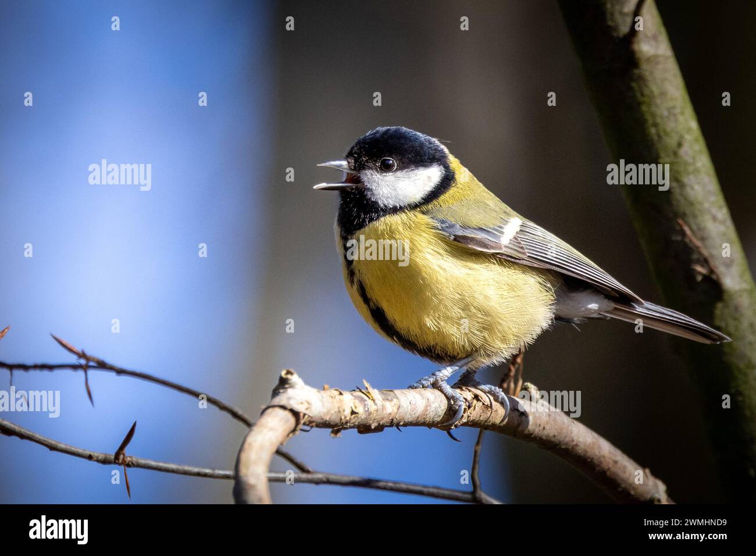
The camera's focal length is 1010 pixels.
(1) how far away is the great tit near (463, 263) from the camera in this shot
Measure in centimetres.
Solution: About 30 centimetres
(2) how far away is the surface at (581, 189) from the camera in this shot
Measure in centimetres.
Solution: About 38 centimetres
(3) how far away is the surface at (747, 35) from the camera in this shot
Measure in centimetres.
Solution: About 36 centimetres
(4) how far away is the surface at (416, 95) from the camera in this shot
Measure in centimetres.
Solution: About 41 centimetres
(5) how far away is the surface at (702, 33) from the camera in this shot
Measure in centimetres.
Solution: About 36 centimetres
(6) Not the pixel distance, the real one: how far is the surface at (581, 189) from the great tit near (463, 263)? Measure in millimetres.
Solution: About 104 millimetres
